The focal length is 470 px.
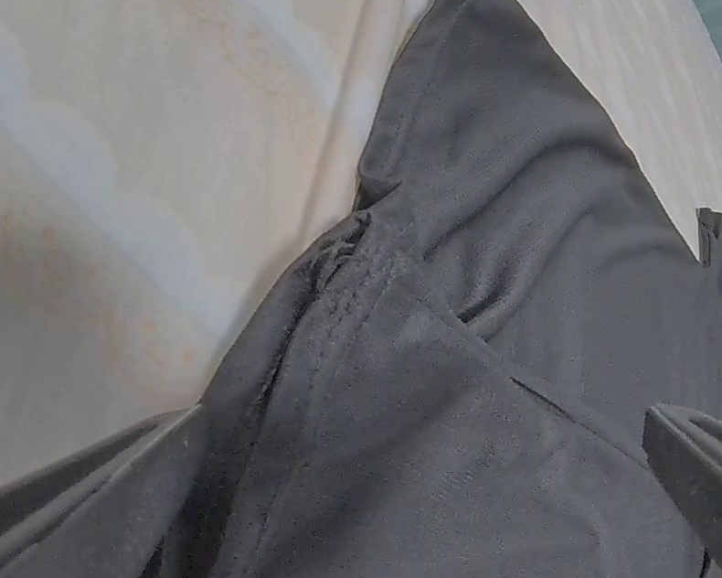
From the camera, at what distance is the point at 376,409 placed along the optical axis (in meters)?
0.135

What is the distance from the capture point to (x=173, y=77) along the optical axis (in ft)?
0.369

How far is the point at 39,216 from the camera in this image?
0.092 meters

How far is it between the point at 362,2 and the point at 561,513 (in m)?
0.222

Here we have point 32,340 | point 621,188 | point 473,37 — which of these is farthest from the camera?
point 621,188

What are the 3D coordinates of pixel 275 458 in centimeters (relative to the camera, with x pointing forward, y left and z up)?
(11.4, 2.1, -4.1)

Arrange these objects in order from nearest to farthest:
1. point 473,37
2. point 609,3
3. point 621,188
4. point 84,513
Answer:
point 84,513 → point 473,37 → point 621,188 → point 609,3

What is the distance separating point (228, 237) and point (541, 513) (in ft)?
0.514

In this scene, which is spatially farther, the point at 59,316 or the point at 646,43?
the point at 646,43

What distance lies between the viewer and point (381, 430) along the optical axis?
0.135 m

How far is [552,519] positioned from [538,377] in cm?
6.0

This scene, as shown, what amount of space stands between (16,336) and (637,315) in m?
0.304

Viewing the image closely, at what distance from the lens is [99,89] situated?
101mm

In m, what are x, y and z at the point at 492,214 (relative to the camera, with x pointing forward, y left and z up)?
(0.185, -0.053, 0.029)

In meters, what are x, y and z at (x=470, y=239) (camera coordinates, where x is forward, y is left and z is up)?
(0.175, -0.041, 0.018)

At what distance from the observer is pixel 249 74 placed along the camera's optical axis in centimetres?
12.7

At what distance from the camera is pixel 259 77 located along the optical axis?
0.129 m

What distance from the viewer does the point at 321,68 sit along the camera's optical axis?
143mm

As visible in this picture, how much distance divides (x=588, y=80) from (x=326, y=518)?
1.008 ft

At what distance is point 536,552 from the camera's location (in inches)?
6.79

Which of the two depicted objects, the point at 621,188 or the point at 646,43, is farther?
the point at 646,43

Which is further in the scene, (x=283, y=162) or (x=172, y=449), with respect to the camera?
(x=283, y=162)

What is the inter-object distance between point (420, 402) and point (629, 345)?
18.1cm
